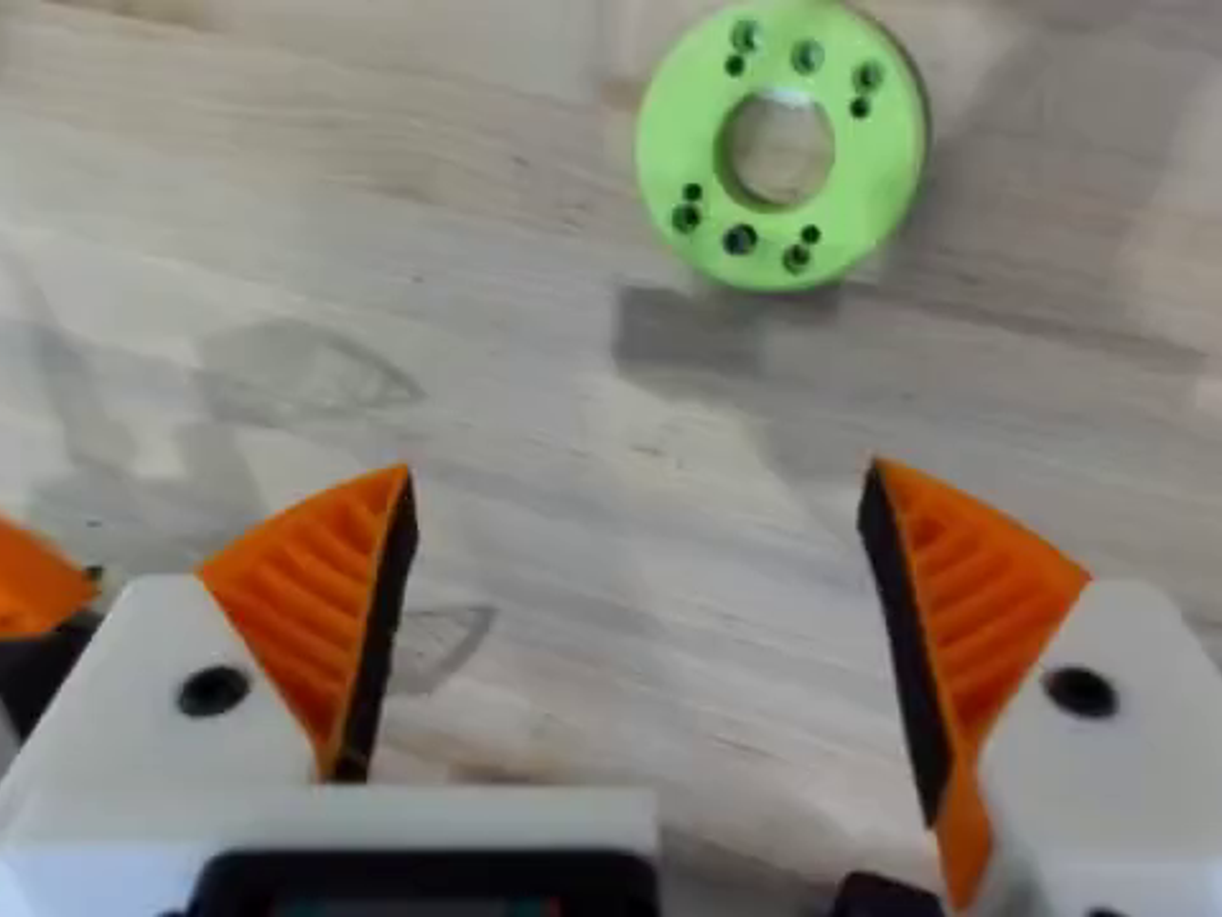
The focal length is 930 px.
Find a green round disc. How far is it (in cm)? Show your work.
Position in the image: (800, 52)
Edges: (637, 145), (927, 145)
Size in pixels = 927 - 637 = 290 px
Physical size ~ 9.0 cm
Distance = focal length * physical size / size in pixels = 930 * 9.0 / 290 = 28.9 cm
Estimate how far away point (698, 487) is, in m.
0.360
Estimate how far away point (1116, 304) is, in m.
0.298
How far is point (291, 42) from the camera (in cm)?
34.5
